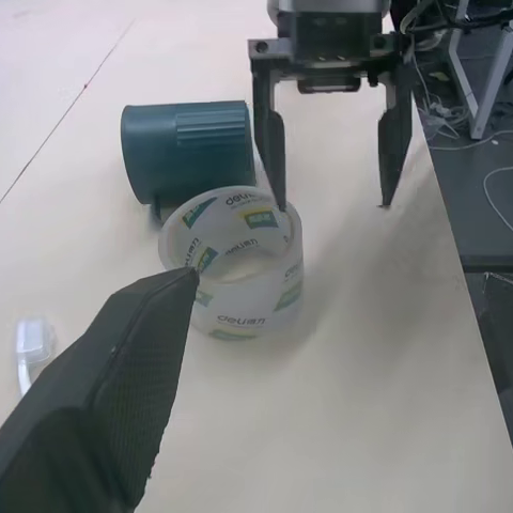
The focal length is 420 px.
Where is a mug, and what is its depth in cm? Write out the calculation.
Location: (186, 144)
Edge pixels: (125, 164), (251, 151)
Size in pixels = √((251 − 125)² + (164 − 151)²) = 127 px
Physical size ≈ 9.1 cm
Distance = focal length × physical size ÷ size in pixels = 420 × 9.1 ÷ 127 = 30.1 cm
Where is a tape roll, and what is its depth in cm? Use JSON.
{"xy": [236, 263], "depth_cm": 28.8}
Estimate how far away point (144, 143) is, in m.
0.30
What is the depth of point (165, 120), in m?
0.30
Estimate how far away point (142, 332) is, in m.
0.07
